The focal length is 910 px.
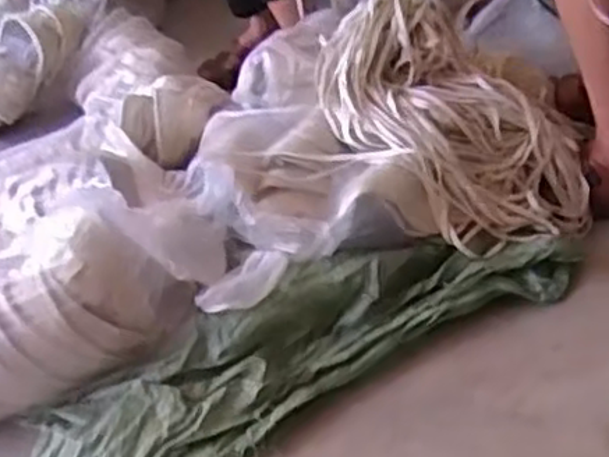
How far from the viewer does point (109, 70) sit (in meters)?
1.901

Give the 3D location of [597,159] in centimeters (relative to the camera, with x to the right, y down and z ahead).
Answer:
(45.4, -10.9, 137.5)

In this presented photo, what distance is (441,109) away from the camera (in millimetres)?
1316

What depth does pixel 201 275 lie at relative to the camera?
4.258 ft

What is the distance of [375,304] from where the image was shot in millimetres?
1227

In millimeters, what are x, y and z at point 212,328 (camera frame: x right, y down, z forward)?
(-112, 130, 1203)

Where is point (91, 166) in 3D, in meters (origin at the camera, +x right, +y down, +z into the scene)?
(-0.281, -0.079, 1.338)

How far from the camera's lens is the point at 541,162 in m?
1.345

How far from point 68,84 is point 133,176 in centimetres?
72.7

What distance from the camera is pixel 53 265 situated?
1.141 metres

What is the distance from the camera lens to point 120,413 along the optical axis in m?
1.134

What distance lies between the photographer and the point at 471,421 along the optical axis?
42.64 inches

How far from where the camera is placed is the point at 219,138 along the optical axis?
4.582ft

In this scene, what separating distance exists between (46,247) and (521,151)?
0.664 metres

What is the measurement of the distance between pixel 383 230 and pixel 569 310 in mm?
282
